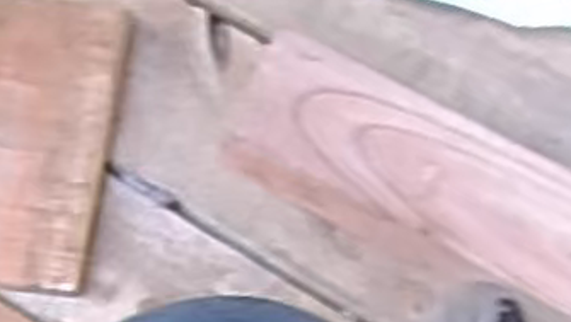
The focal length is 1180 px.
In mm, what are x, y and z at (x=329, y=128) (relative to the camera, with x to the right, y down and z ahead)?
(19, -14, 507)

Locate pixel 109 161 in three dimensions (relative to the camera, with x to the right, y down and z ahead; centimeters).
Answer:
(-7.8, 0.0, 52.3)

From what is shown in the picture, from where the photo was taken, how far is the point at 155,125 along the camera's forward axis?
0.534 m

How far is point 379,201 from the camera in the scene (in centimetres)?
49.4

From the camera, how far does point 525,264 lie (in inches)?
19.49

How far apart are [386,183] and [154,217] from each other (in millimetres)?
103

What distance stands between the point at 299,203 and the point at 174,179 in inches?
2.22

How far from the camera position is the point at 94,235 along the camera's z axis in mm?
510

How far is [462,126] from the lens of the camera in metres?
0.513

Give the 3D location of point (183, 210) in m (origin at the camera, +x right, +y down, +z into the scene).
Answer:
(-0.045, 0.022, 0.522)

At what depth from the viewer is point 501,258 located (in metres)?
0.494

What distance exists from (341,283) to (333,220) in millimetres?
28

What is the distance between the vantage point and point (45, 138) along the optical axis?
0.519m

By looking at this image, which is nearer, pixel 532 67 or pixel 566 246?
pixel 566 246

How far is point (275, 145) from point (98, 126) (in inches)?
3.26

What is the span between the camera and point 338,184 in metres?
0.497

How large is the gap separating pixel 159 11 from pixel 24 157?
98mm

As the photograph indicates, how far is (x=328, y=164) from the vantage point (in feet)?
1.639

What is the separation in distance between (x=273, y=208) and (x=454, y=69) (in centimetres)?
11.0
